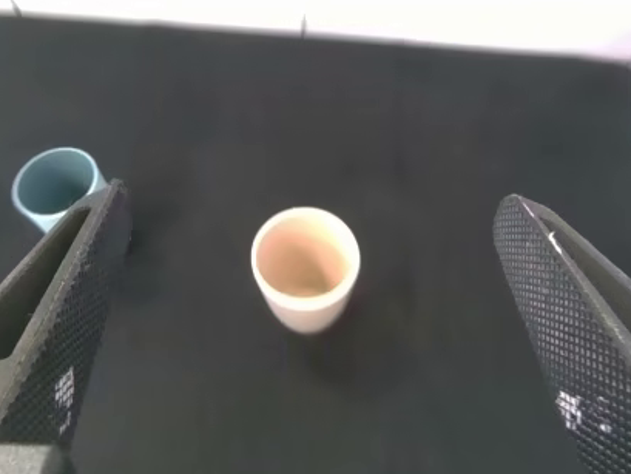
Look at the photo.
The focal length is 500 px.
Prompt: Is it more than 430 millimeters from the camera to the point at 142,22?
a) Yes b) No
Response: a

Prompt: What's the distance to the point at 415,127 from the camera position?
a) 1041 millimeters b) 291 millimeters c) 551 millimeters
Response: c

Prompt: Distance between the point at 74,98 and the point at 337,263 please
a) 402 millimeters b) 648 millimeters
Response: a

